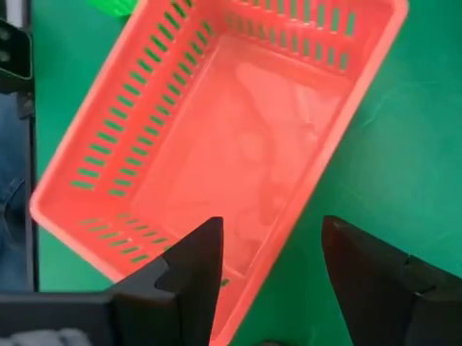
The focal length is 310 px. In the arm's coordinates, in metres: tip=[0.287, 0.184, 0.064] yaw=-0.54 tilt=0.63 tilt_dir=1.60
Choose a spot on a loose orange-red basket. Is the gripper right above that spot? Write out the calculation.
Loose orange-red basket: at (220, 125)
Spot straight below the gripper: (306, 228)
Offset right in the picture: about -0.050 m
Offset up in the picture: about 0.063 m
Picture right, in the arm's axes = (cos(yaw), sin(yaw)) = (cos(-0.54), sin(-0.54)) = (0.858, -0.514)
Picture up, in the arm's axes = (-sin(yaw), cos(yaw)) = (0.514, 0.858)
Move = offset right * picture right + offset up * picture up = -0.050 * (0.858, -0.514) + 0.063 * (0.514, 0.858) = (-0.011, 0.080) m
Target = tip + move = (0.287, 0.184) + (-0.011, 0.080) = (0.276, 0.264) m
Length of the move = sqrt((-0.011)^2 + 0.080^2) = 0.081 m
Lined up (within 0.02 m)? 0.081 >= 0.02, so no
